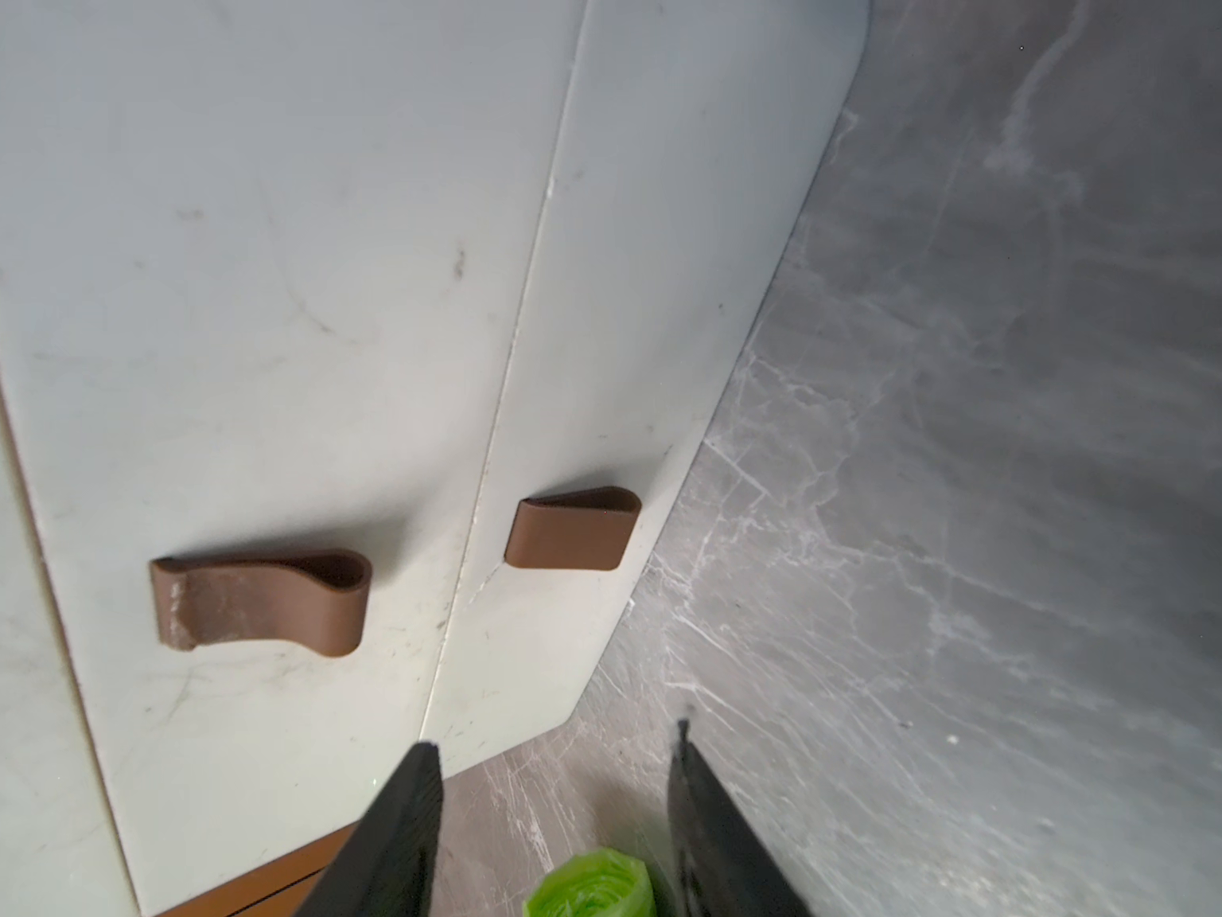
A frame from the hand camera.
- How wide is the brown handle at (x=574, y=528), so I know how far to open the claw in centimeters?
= 2.2
